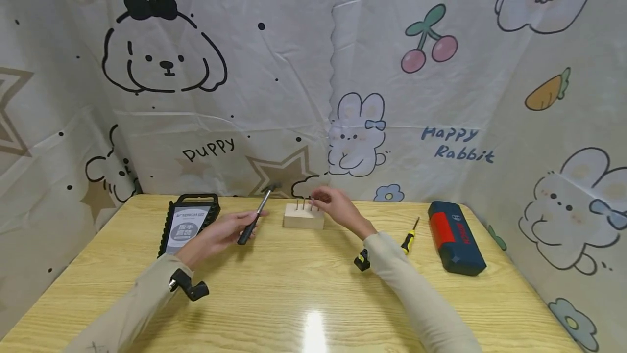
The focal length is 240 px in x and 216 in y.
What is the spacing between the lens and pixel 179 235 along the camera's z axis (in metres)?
0.548

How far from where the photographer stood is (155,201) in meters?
0.651

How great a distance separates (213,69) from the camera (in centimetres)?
49.6

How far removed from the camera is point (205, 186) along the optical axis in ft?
2.273

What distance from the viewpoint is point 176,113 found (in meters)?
0.549

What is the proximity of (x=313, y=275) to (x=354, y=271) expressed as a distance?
0.091 meters

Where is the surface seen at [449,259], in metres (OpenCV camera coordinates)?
(0.303, 0.205, 0.539)

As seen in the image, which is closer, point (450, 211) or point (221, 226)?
point (221, 226)

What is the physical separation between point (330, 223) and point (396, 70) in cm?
43.2

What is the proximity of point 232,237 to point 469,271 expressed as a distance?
524mm

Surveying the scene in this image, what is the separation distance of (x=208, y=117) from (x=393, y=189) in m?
0.544

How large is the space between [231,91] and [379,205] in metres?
0.523

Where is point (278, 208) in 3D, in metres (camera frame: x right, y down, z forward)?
(-0.102, 0.099, 0.694)

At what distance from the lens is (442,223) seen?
623mm

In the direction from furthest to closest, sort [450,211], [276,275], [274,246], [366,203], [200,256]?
[366,203], [450,211], [274,246], [276,275], [200,256]

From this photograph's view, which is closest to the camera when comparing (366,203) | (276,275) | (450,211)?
(276,275)

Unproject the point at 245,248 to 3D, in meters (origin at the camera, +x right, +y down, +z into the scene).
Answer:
(-0.157, 0.184, 0.558)

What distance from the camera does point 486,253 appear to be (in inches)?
23.79

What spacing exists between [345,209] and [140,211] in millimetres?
535

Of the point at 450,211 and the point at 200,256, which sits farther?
the point at 450,211

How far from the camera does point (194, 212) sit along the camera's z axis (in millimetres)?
605

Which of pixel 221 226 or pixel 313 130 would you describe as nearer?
pixel 221 226

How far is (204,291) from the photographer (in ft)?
1.262
